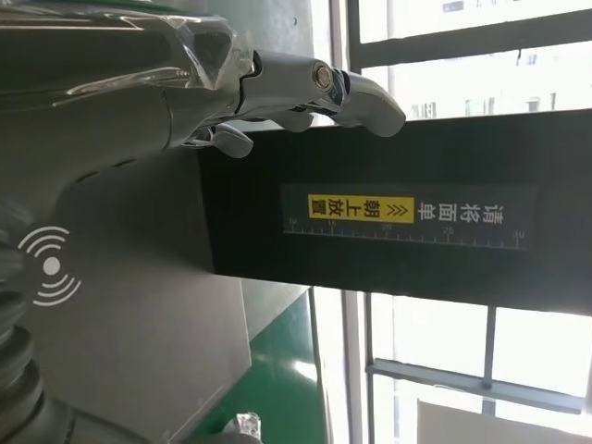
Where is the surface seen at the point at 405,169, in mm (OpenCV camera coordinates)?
(83, -40, 301)

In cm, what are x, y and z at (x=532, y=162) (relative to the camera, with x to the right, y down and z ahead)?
(15.7, -4.0, 26.1)

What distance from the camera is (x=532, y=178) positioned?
0.26m

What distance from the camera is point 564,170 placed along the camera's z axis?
25.3 cm

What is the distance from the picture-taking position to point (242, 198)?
1.235 ft

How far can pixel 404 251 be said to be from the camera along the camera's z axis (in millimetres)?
317

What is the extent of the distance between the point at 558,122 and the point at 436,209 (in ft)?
0.31

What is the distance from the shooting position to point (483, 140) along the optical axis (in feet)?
0.89

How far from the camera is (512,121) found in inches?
10.24

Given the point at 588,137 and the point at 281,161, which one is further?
the point at 281,161

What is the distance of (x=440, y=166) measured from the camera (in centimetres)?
28.8

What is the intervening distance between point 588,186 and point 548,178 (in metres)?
0.02

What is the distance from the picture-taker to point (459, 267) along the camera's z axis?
0.30m

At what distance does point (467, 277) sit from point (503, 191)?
69mm

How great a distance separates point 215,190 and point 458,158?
22.2 cm

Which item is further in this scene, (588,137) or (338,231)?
(338,231)

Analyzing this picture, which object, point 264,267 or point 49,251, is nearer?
point 49,251

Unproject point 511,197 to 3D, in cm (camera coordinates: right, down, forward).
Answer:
(14.9, -1.7, 27.2)

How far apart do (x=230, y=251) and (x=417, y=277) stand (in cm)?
18.4

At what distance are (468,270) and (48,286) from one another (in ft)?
0.96

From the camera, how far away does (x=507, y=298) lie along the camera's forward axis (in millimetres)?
288
